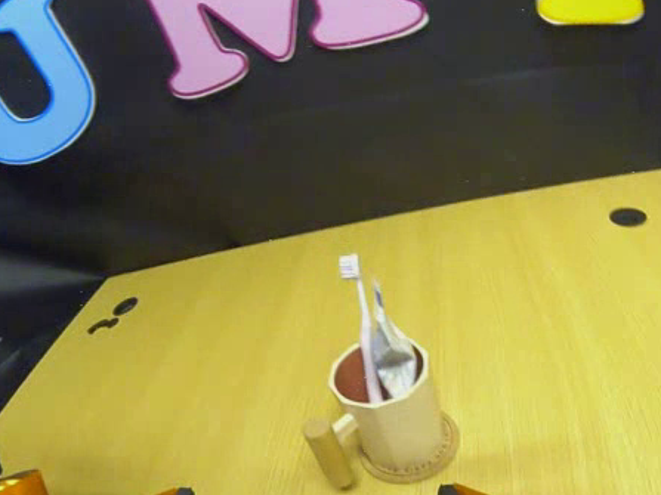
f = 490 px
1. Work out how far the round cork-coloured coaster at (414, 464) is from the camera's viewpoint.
around 32 centimetres
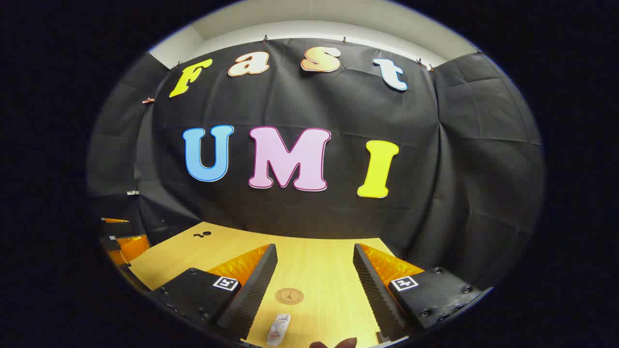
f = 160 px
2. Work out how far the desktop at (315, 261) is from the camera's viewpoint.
around 57 centimetres
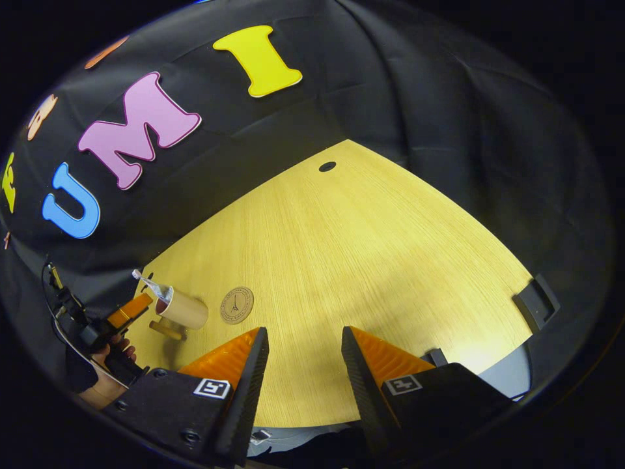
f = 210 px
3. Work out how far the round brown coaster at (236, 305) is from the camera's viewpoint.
around 36 centimetres
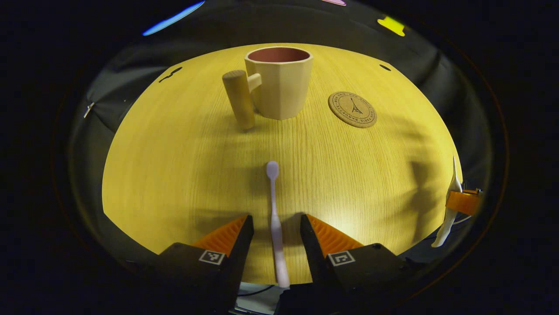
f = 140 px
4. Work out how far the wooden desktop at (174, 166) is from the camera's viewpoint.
around 17 centimetres
